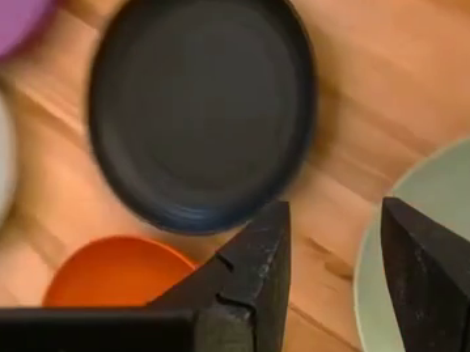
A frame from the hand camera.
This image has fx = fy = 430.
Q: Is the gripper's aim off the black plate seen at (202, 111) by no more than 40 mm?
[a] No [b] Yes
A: a
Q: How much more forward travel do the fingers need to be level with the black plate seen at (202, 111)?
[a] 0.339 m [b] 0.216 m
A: b
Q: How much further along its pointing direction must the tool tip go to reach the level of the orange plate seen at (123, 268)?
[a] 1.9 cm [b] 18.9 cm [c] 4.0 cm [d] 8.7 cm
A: b
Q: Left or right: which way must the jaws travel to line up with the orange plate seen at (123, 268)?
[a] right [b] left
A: b
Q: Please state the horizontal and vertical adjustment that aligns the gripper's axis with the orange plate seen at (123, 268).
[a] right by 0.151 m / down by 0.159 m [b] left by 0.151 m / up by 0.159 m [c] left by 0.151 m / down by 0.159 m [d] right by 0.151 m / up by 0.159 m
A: c
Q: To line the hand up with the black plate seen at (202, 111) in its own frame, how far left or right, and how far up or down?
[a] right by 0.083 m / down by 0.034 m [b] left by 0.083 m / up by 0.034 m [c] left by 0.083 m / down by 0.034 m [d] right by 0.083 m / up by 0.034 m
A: c
